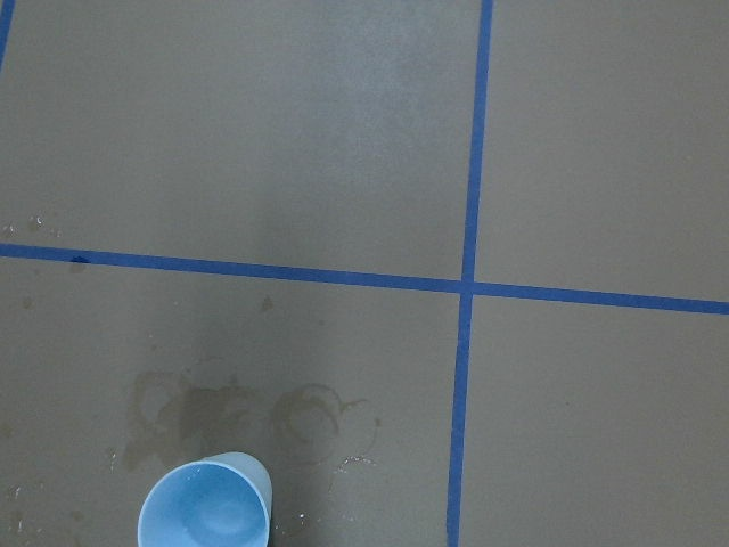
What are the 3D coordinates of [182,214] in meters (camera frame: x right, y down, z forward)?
(-0.144, -0.045, 0.415)

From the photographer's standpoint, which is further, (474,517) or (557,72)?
(557,72)

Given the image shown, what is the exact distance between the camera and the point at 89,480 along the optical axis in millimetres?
388

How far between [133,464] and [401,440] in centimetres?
20.0

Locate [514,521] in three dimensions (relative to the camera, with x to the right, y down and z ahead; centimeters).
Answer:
(11.2, 18.6, 39.2)

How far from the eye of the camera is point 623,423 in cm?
40.3

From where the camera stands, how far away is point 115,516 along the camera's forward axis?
15.17 inches

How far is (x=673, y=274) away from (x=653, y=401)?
102 mm

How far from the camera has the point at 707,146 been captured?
433 mm

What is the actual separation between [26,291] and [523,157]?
0.41 metres

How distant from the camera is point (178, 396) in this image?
0.40 metres

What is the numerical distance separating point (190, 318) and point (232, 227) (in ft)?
0.26

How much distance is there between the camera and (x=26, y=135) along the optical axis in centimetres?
42.1

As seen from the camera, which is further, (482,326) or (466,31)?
(466,31)

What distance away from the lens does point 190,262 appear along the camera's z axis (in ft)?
1.35

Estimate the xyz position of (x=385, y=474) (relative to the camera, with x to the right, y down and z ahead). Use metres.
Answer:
(0.016, 0.152, 0.394)

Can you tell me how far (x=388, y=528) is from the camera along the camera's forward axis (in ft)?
1.27

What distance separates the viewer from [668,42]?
444mm

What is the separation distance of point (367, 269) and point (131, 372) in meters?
0.20

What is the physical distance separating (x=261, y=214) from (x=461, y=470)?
250mm

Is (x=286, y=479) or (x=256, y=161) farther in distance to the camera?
(x=256, y=161)
